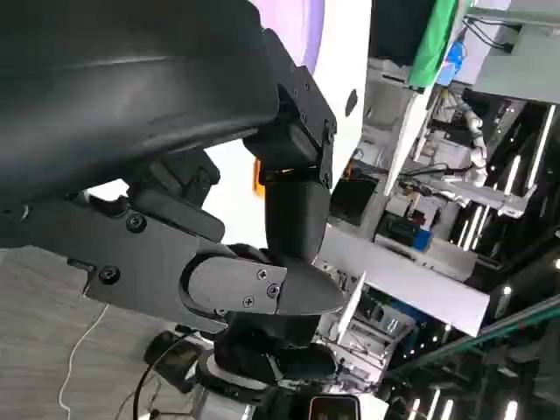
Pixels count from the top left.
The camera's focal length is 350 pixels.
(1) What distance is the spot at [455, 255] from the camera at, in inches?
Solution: 176.7
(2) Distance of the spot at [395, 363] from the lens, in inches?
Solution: 176.9
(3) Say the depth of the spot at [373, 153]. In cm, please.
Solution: 254.9
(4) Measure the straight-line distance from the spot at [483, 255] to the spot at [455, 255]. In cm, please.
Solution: 33.0
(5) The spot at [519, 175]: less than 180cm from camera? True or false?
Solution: False
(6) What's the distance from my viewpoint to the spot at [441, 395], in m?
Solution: 4.126
